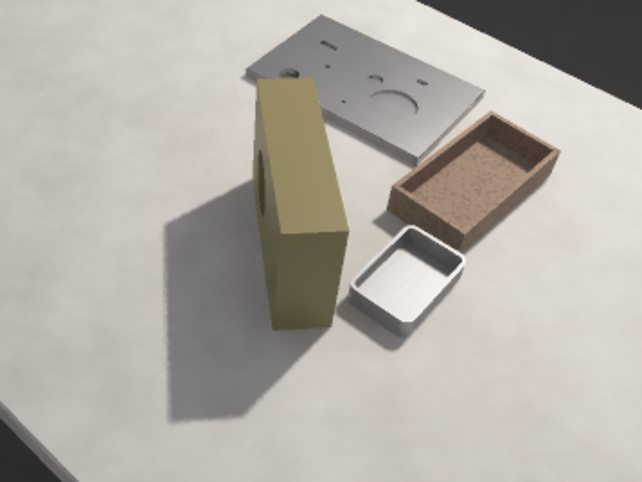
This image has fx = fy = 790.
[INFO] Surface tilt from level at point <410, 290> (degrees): 0
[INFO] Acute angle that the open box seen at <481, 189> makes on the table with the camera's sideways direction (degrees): 48
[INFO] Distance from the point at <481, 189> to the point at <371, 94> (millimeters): 142
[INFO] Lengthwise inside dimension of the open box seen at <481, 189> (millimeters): 130
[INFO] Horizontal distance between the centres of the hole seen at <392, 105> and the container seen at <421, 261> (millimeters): 202
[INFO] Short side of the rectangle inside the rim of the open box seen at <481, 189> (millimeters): 62
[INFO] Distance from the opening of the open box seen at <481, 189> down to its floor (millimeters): 24
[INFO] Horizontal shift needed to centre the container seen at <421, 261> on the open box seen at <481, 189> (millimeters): 124
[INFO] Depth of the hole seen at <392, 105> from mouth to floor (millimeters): 3
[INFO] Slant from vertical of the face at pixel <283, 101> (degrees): 90
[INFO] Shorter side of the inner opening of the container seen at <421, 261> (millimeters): 48
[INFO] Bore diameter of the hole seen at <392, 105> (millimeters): 46
